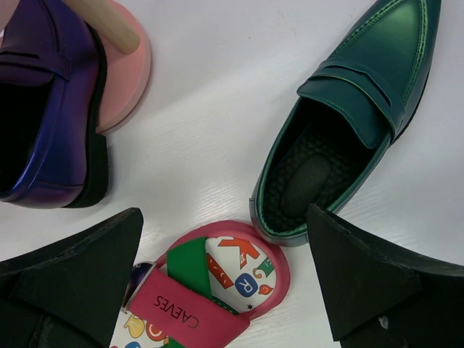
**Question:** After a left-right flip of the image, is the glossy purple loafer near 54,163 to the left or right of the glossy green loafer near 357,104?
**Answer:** Right

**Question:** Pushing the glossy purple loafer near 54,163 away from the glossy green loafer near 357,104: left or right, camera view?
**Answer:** Left

